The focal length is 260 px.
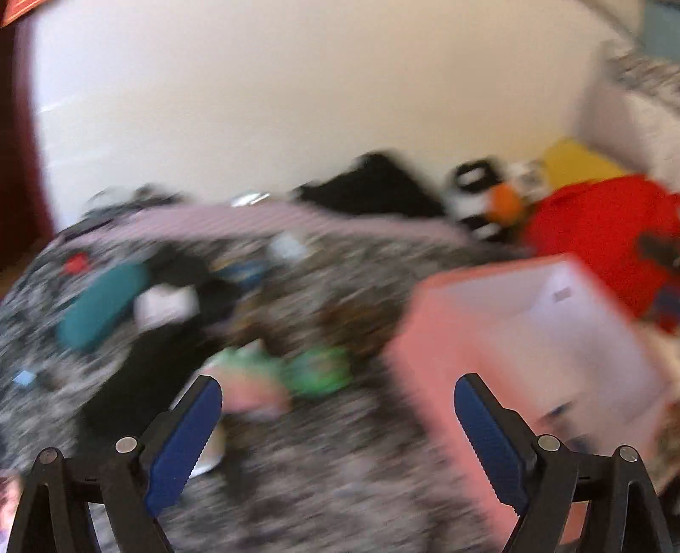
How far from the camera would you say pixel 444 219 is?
0.58 m

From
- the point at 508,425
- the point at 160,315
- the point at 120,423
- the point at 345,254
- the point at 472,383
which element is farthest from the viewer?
the point at 345,254

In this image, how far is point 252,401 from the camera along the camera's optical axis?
27.7cm

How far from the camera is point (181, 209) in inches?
22.04

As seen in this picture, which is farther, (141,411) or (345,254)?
(345,254)

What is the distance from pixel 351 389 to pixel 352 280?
0.17m

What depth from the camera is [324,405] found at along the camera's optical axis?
0.31 m

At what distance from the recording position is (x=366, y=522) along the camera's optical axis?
0.668 ft

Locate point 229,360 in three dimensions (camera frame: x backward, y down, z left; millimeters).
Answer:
(-296, 88, 121)

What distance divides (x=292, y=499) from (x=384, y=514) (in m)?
0.10

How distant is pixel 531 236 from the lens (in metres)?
0.51

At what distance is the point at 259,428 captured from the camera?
0.28 metres

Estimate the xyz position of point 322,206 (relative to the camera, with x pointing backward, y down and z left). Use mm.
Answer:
(-569, -164, 26)

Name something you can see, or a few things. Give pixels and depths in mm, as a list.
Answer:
- green round toy [319, 370]: 332 mm
- black-and-white mottled blanket [340, 468]: 254 mm

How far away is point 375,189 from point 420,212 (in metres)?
0.11

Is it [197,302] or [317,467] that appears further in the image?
[197,302]

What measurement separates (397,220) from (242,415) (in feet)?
1.53

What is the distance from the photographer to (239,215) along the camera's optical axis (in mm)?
556
